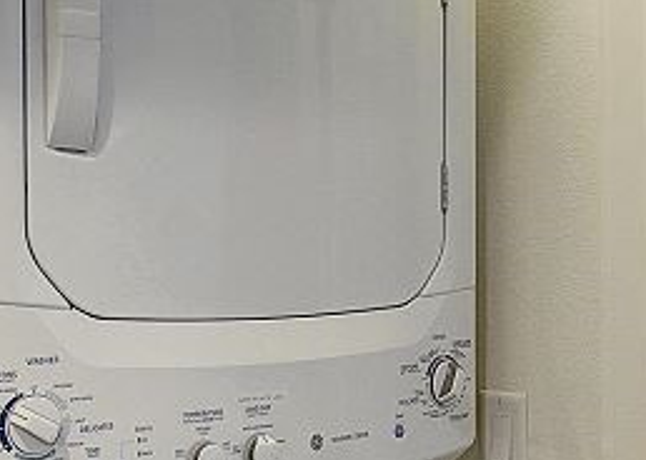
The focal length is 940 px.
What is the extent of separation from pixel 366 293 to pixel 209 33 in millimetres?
413

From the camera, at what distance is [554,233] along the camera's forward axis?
58.1 inches

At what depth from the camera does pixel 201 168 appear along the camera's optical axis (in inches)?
44.4

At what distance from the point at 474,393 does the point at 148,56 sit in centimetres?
72

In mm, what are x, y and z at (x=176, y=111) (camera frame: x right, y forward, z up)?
(-174, 1106, 140)

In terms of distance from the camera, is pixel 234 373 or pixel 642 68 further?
pixel 642 68

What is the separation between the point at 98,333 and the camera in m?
1.01

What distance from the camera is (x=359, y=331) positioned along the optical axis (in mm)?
1288

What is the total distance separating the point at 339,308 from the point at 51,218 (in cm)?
44

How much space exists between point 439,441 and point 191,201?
0.54m

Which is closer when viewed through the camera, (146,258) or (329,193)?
(146,258)

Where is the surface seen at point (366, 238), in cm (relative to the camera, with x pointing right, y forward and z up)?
(6, 131, -1)

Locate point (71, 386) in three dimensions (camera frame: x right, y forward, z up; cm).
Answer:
(-27, 98, -17)

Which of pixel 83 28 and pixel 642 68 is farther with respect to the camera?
pixel 642 68

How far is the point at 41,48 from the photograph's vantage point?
99 centimetres

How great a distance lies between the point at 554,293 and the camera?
57.9 inches

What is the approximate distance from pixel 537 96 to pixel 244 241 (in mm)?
581

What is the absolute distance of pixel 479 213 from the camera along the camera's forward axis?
5.18ft

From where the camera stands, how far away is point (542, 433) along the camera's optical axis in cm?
147

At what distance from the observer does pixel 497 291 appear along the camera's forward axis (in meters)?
1.55

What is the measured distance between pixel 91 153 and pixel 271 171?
0.26m
